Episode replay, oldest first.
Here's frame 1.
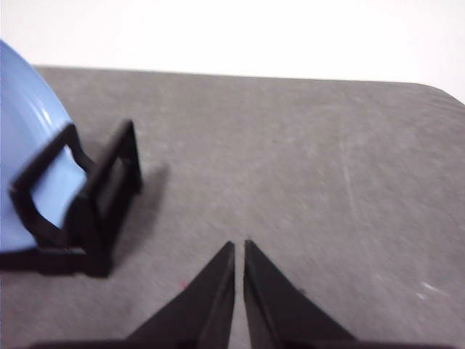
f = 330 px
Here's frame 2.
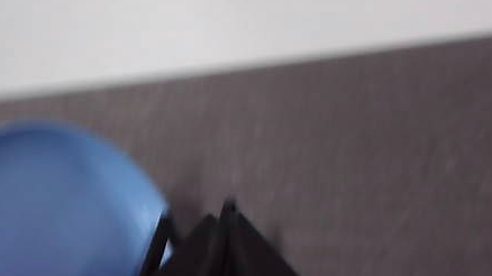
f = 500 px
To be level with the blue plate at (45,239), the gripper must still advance 19.2 centimetres.
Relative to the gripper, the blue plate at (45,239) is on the left.
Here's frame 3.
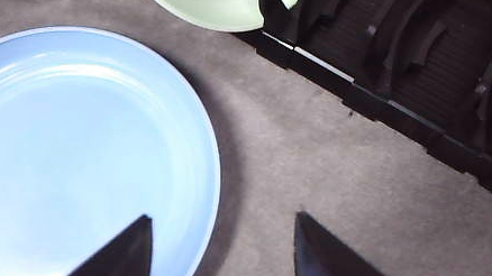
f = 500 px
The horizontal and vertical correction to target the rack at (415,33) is 12.1 centimetres to the right and 0.2 centimetres up.
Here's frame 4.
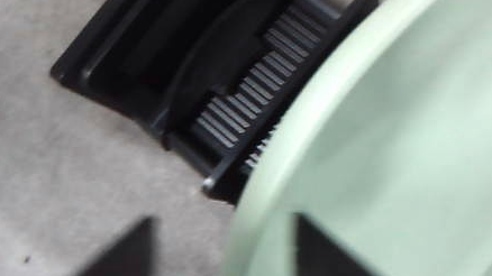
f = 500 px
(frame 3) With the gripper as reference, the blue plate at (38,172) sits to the left.
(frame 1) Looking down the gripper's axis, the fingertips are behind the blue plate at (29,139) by 19.3 centimetres.
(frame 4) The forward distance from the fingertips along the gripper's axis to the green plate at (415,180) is 3.4 centimetres.
